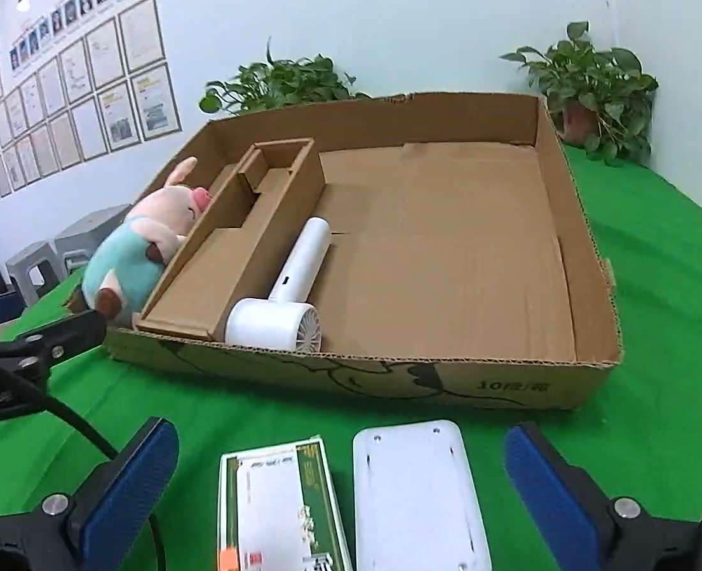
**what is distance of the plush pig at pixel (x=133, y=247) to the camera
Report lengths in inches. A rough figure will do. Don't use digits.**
thirteen inches

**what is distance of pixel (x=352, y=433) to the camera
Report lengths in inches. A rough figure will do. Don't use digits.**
ten inches

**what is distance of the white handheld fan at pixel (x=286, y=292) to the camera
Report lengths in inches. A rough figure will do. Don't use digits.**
twelve inches

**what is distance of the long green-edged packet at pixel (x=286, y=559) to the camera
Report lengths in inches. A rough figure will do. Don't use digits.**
six inches

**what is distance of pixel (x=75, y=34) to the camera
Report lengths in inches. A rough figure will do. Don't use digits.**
fifty inches

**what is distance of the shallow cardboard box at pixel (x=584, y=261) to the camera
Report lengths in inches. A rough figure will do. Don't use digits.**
ten inches

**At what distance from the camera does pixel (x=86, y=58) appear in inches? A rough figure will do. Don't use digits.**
fifty-three inches

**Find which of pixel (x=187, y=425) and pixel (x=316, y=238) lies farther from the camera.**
pixel (x=316, y=238)

